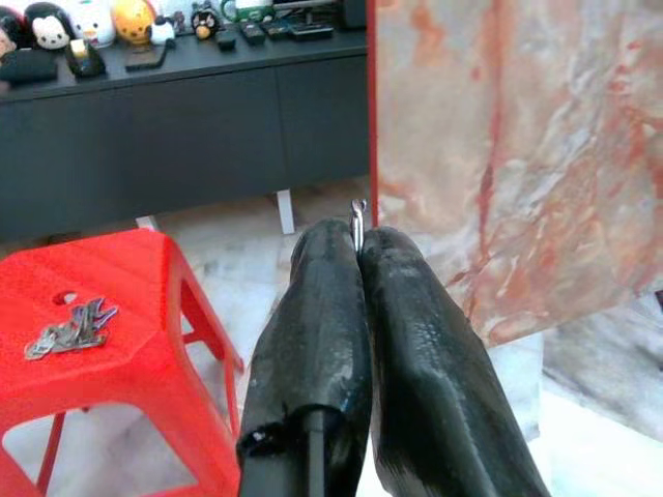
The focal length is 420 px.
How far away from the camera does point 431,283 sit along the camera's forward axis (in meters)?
0.070

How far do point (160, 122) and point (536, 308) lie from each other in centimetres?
85.2

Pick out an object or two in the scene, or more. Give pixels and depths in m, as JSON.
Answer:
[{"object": "thin metal hook", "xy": [357, 220], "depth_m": 0.097}]

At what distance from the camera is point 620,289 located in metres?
0.723

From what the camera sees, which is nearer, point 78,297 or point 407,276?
point 407,276

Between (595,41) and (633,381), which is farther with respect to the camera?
(633,381)

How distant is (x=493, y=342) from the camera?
2.260 ft

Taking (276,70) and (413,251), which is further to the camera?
(276,70)

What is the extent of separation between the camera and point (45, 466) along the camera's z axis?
80.0 centimetres

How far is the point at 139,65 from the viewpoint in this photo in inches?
36.08

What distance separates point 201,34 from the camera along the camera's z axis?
1072 millimetres

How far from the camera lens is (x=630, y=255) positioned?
0.674 m

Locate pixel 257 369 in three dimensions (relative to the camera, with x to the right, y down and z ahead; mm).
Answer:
(-11, 18, 61)

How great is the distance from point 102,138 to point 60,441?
2.138ft

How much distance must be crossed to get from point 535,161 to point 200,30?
931 mm

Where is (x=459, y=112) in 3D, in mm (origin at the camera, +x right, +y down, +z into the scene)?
(129, -131, 418)

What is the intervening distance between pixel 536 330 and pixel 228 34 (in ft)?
3.138

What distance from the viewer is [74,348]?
0.481m
